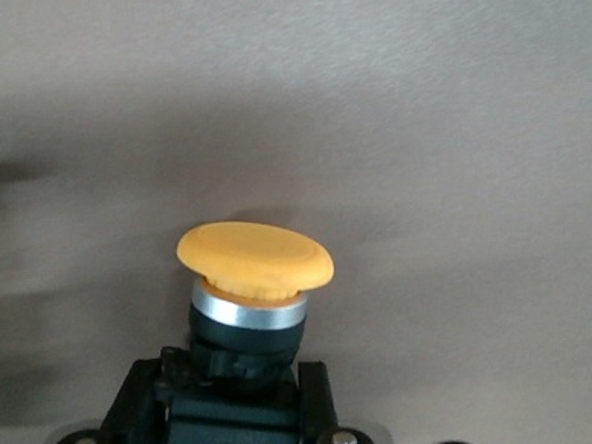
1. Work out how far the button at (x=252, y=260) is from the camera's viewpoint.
Approx. 13.9 cm.
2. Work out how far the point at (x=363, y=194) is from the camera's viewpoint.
Approx. 17.0 cm.
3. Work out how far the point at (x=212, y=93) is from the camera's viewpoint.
Approx. 16.0 cm.
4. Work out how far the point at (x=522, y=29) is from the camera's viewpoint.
Approx. 16.5 cm.
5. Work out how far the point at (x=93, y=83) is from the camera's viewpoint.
Approx. 15.6 cm.
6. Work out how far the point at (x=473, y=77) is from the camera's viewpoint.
Approx. 16.6 cm.
